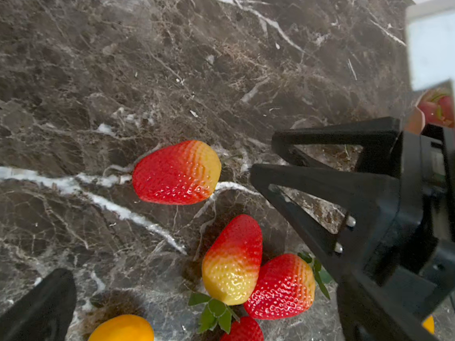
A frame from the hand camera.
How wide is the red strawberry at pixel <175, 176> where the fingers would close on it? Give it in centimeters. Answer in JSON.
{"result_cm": 3.7}
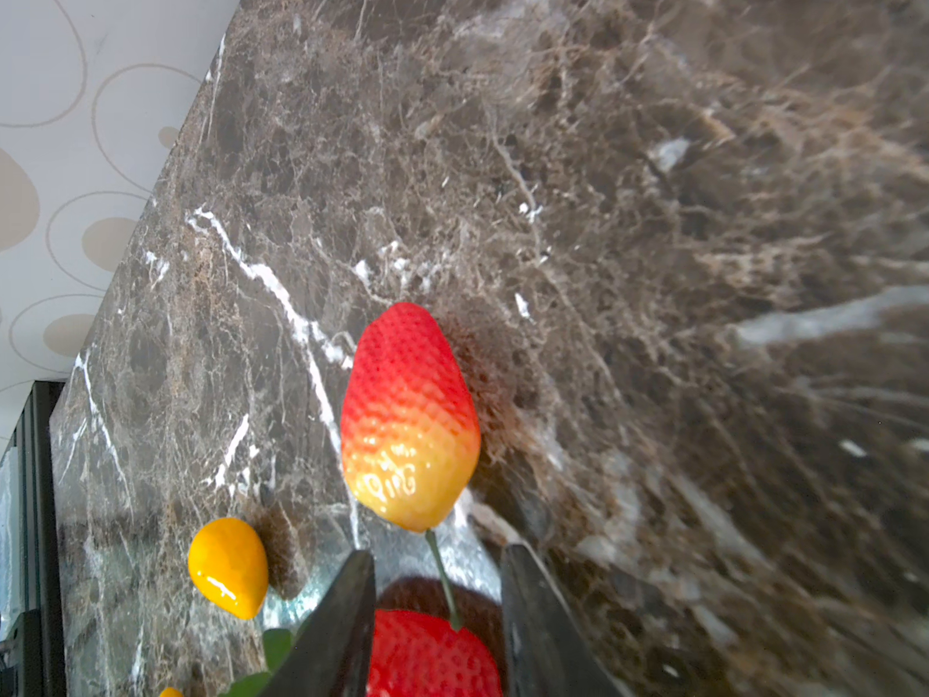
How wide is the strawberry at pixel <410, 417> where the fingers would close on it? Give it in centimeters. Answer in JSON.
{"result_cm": 3.7}
